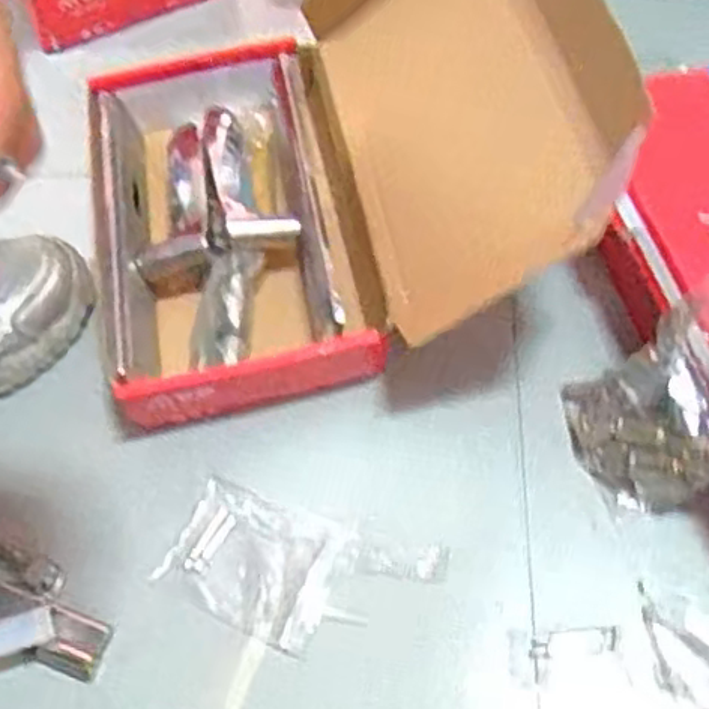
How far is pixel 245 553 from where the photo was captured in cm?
48.7

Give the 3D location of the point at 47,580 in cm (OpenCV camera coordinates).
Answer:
(-16.9, 12.5, 49.2)

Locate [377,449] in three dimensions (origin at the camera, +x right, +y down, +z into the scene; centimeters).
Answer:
(1.4, 5.6, 51.4)

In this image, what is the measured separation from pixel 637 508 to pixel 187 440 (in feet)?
0.866

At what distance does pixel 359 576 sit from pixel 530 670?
102 millimetres

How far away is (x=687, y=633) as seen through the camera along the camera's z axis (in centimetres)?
44.4

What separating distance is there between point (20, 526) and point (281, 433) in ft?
0.513

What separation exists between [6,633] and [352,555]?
0.183 metres

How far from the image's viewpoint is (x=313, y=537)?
48.6 centimetres

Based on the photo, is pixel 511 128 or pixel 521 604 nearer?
pixel 521 604

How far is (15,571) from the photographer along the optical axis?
1.625ft

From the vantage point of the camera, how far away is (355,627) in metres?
0.465

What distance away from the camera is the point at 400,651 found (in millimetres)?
459

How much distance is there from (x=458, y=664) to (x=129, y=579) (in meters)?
0.185

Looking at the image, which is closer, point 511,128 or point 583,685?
point 583,685

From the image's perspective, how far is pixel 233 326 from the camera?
21.20 inches

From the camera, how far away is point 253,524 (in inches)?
19.41

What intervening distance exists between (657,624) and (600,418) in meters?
0.115

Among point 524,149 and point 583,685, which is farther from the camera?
point 524,149

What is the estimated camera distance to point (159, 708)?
1.494 feet

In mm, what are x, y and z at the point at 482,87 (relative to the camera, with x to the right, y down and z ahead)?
(82, -170, 548)
